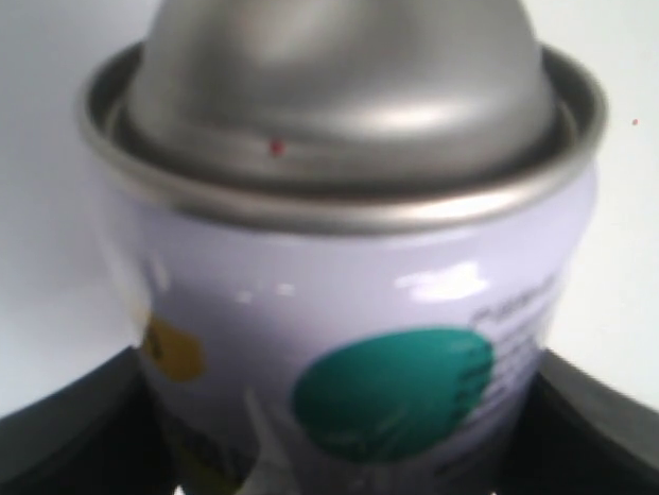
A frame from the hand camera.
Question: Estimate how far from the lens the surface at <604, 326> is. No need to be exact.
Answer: 28 cm.

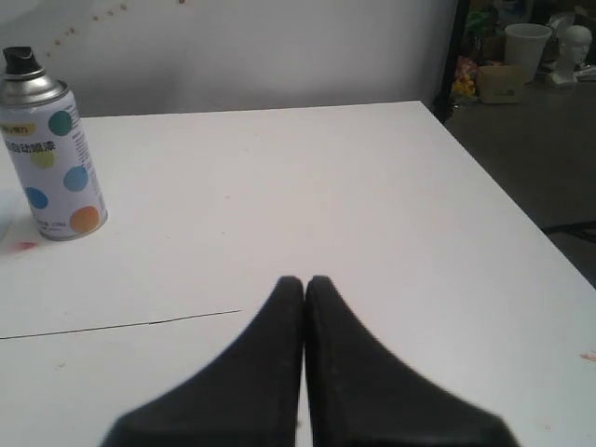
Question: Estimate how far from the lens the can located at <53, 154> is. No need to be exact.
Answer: 38 cm.

